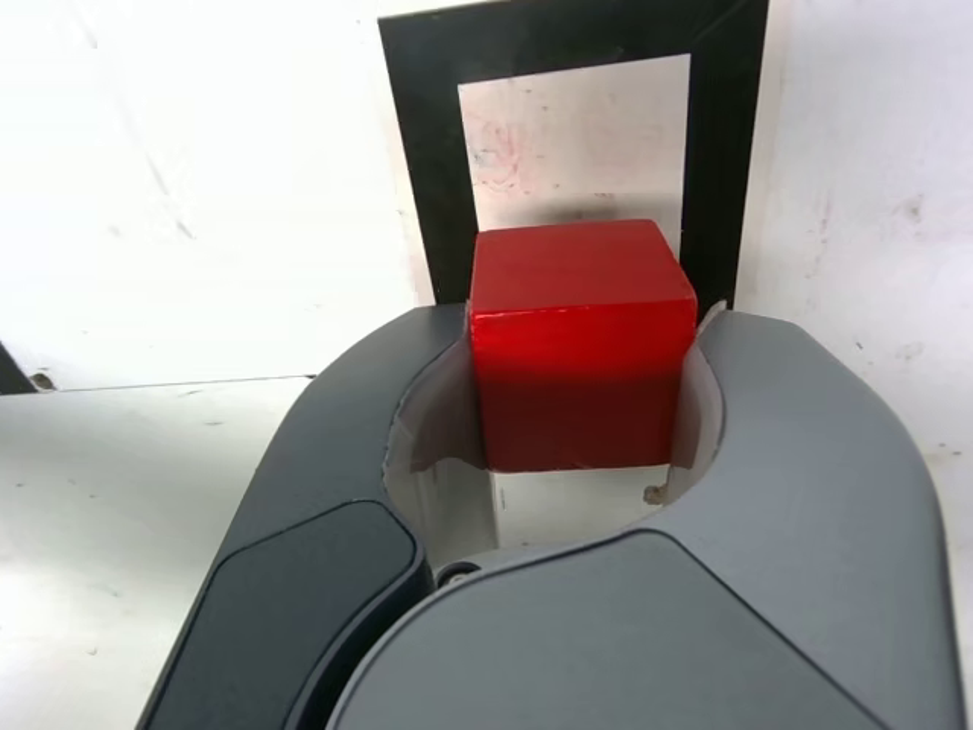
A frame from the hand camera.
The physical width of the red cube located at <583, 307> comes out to 3.8 centimeters.
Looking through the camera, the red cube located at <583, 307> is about 10.1 centimeters away.
